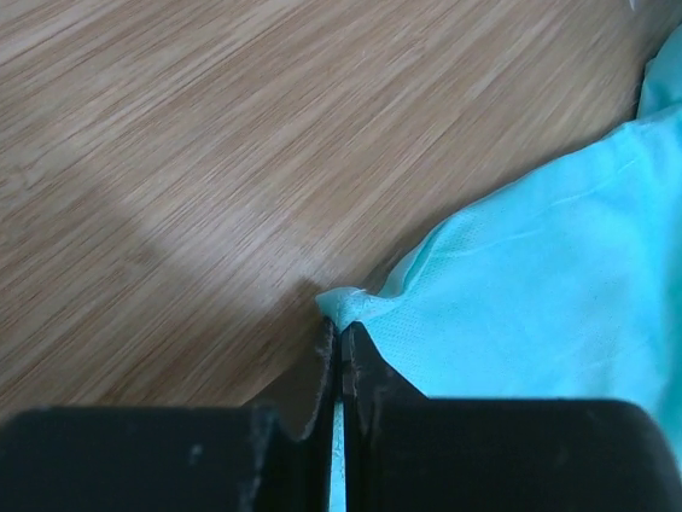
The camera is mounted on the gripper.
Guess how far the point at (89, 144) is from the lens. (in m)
Around 0.111 m.
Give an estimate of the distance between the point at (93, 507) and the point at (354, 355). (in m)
Around 0.081 m.
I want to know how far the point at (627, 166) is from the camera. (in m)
Around 0.245 m.
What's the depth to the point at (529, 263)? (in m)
Around 0.209 m.
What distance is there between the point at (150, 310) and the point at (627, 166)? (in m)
Around 0.243 m.
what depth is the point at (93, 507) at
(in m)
Around 0.030 m.
